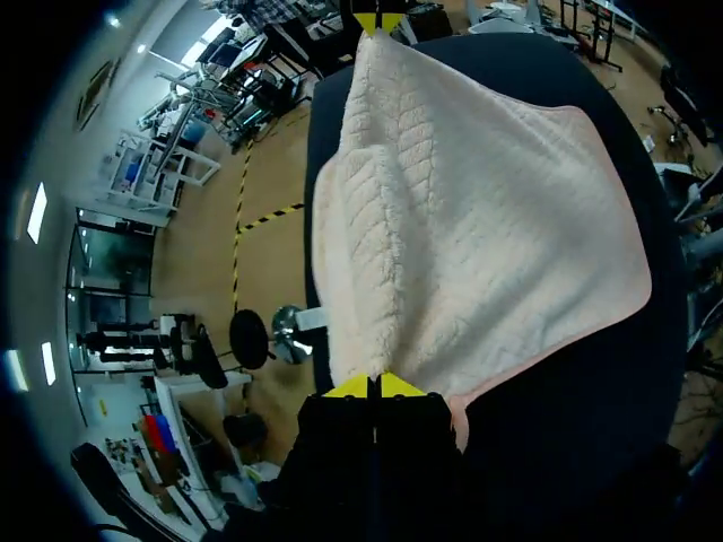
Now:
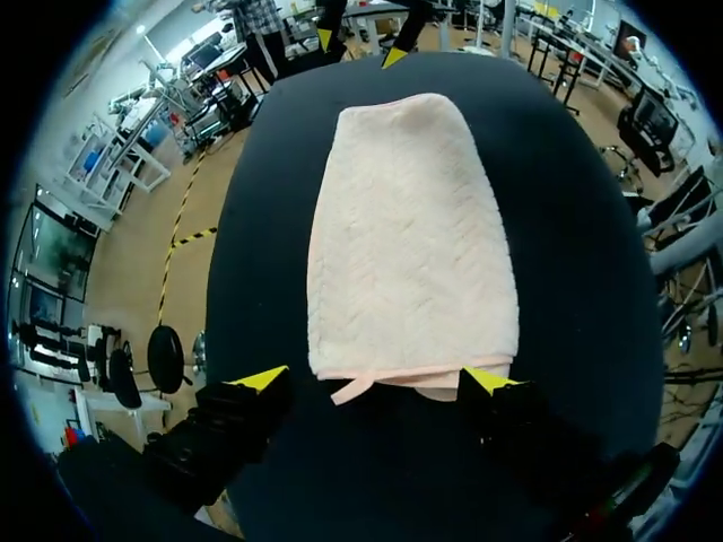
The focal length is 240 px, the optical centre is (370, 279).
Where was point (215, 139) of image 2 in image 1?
[260, 126]
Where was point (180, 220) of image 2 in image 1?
[241, 207]
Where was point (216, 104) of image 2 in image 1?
[252, 95]
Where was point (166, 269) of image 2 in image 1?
[235, 254]
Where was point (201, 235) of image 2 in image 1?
[267, 219]
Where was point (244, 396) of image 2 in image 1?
[384, 402]
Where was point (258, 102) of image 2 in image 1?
[295, 84]
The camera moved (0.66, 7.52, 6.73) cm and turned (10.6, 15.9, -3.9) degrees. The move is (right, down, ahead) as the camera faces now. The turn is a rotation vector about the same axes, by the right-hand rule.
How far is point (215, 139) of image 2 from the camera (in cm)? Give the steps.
Same point in image 1: (260, 126)
Lens distortion: too large to triangulate
Estimated depth ≈ 157.2 cm
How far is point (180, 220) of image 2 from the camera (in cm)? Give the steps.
Same point in image 1: (241, 207)
Lens distortion: too large to triangulate
Estimated depth ≈ 138.7 cm
